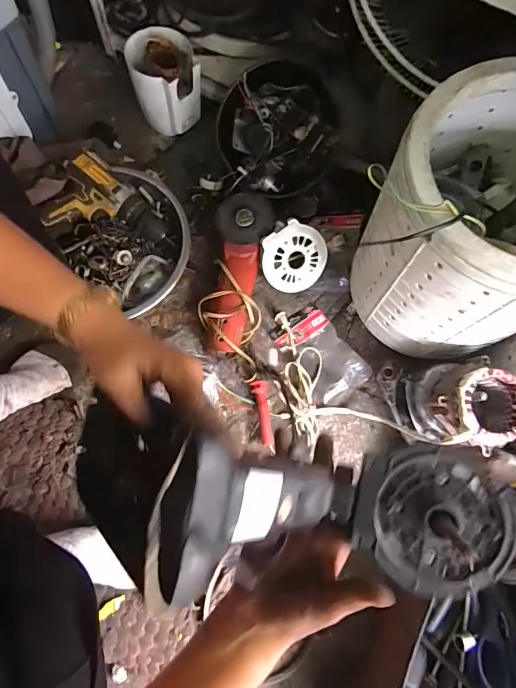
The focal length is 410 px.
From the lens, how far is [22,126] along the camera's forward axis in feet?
2.364

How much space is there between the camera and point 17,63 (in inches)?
25.73

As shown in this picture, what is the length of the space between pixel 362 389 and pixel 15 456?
1.917ft

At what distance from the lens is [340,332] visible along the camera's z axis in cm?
76.2

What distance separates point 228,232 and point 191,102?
32.0cm

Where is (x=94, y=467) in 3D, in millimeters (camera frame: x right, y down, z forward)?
(-149, 113, 372)

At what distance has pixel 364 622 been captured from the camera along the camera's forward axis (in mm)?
576

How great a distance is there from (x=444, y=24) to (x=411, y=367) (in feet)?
1.982

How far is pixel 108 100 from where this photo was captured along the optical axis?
899 mm

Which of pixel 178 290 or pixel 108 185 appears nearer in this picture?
pixel 108 185

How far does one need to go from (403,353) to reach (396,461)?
40.1cm

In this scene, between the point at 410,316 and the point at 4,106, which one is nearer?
the point at 410,316

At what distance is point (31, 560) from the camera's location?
22.7cm

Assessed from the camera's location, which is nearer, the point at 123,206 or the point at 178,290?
the point at 123,206

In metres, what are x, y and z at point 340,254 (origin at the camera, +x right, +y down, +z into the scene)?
(0.152, -0.166, 0.751)

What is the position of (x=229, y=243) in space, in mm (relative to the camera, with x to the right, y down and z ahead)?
(-50, -173, 704)

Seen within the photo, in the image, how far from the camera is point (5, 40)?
61.9cm

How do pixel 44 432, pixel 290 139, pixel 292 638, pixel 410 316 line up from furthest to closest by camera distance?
pixel 290 139
pixel 44 432
pixel 410 316
pixel 292 638

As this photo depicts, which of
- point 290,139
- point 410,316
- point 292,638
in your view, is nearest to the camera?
point 292,638

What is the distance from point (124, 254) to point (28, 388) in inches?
10.34

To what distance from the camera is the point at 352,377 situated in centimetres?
71.3

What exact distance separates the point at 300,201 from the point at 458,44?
385mm

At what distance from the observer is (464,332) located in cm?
54.0
